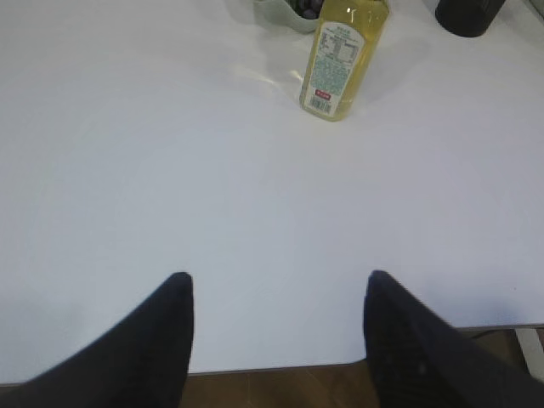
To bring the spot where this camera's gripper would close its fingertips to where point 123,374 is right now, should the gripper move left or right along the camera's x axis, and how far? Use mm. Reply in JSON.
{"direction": "left", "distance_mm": 27}

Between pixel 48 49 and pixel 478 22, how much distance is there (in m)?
0.549

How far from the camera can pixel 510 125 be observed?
508 millimetres

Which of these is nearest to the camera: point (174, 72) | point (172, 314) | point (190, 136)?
point (172, 314)

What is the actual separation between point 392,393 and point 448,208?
1.229ft

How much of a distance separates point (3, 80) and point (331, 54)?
0.355 metres

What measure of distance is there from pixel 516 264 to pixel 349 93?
0.778ft

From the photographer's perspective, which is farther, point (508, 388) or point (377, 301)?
point (377, 301)

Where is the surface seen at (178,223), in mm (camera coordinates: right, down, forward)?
(-88, 32, 395)

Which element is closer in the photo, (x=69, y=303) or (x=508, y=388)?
(x=508, y=388)

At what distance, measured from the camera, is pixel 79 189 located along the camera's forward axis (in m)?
0.402

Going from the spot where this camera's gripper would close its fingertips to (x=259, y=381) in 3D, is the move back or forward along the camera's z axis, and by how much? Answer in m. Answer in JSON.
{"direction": "forward", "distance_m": 0.231}

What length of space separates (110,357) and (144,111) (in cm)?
41.5

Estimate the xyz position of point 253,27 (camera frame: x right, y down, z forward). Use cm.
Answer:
(-2.4, -21.1, 54.7)

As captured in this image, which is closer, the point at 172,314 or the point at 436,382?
the point at 436,382

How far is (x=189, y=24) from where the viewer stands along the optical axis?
53.7cm

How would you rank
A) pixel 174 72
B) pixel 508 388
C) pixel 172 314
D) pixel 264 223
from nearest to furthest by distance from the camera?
pixel 508 388 < pixel 172 314 < pixel 264 223 < pixel 174 72

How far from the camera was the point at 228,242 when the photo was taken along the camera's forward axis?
0.391 m

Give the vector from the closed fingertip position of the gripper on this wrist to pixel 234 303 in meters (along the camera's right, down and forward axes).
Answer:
(-0.035, 0.066, 0.243)

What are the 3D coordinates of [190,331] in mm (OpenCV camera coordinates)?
(-22, 38, 114)

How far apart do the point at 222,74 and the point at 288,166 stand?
0.486 ft

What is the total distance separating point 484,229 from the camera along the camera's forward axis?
43.0 cm

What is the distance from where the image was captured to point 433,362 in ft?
0.246

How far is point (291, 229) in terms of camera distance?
15.95 inches

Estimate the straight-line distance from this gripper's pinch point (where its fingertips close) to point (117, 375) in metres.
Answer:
0.058

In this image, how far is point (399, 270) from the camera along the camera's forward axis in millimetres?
397

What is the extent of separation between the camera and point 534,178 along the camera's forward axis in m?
0.471
